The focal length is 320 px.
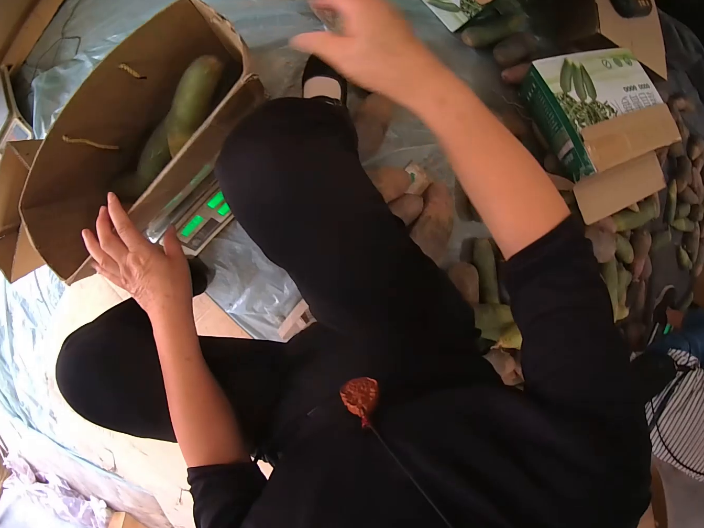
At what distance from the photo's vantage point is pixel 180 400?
287 millimetres

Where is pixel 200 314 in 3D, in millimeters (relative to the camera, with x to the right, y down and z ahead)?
(-363, 121, 705)

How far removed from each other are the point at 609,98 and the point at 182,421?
905mm

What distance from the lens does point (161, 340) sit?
0.29 m

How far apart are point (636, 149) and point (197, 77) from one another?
0.78 metres

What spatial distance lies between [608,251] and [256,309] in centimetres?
83.5

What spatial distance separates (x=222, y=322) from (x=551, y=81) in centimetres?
89.4

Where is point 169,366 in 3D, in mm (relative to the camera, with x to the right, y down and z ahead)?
(-196, 109, 291)

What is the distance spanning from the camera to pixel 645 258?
2.233ft

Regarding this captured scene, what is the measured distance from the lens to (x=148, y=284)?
285 millimetres

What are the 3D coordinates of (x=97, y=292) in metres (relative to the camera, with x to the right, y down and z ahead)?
(-0.653, 0.071, 0.628)

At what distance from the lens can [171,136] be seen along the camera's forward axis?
0.36 meters

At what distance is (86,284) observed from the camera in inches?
25.08

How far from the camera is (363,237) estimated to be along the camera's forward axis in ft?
0.98

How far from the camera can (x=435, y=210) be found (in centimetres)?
62.9

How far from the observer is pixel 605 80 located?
0.44m
